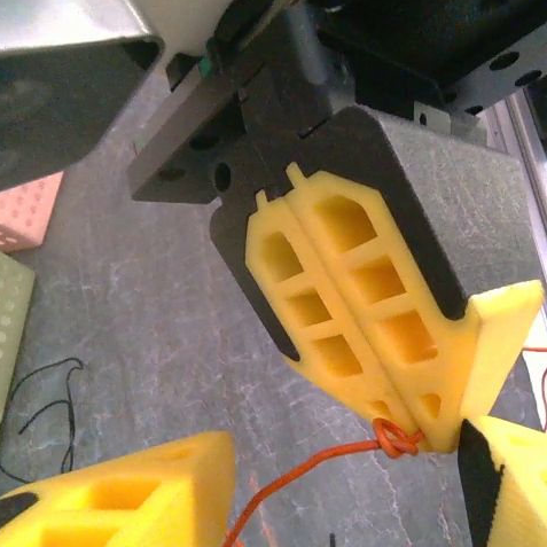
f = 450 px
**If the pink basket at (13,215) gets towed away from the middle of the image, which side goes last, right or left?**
right

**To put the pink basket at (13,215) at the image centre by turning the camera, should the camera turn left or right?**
left

